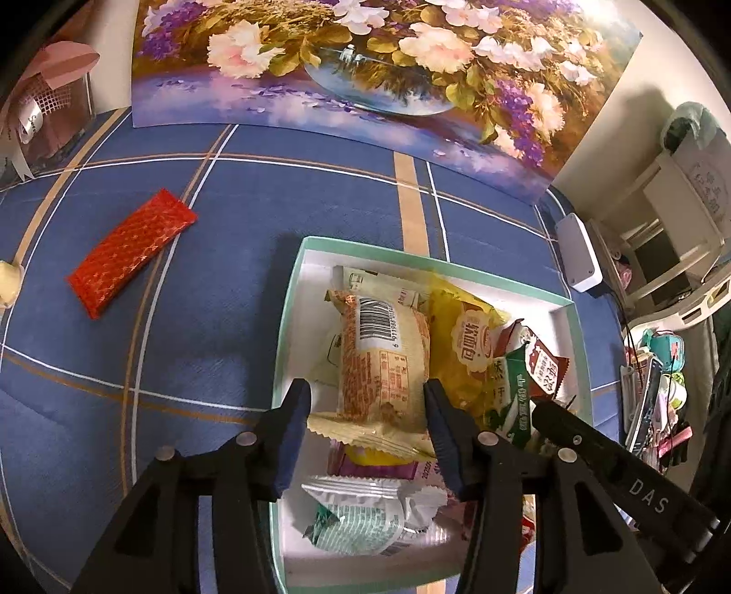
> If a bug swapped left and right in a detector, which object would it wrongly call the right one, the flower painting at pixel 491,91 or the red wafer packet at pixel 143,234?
The red wafer packet
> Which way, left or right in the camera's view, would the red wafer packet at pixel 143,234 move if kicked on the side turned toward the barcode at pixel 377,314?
Left
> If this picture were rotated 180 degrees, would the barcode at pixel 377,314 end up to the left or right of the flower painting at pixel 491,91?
Right
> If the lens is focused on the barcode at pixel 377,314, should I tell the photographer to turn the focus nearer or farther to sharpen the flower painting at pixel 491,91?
Farther
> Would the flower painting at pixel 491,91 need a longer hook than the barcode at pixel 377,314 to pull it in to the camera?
Yes
